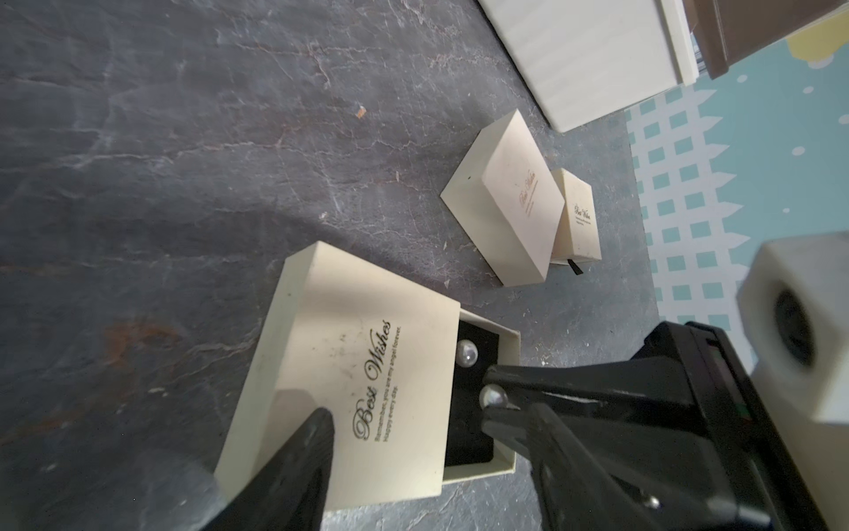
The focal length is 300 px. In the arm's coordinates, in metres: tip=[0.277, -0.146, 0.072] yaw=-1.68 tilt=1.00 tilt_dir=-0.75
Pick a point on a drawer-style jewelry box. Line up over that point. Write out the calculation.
Drawer-style jewelry box: pixel (367, 367)
Where the gripper would land: (381, 413)
Gap right in the picture ≈ -0.007 m
Gap up in the picture ≈ 0.015 m
Picture right, in the arm's axes = (cos(yaw), sin(yaw)) = (cos(-1.68), sin(-1.68)) = (-0.109, -0.994)
Picture up, in the arm's axes = (-sin(yaw), cos(yaw)) = (0.994, -0.109)
Move = gap right · picture right + gap up · picture up = -0.007 · (-0.109, -0.994) + 0.015 · (0.994, -0.109) = (0.016, 0.005) m
Goal = tip + move = (0.277, -0.146) + (0.016, 0.005) = (0.293, -0.141) m
Length of the move = √(0.016² + 0.005²) = 0.017 m
Lined up before moving (within 0.02 m)? 0.017 < 0.02, so yes
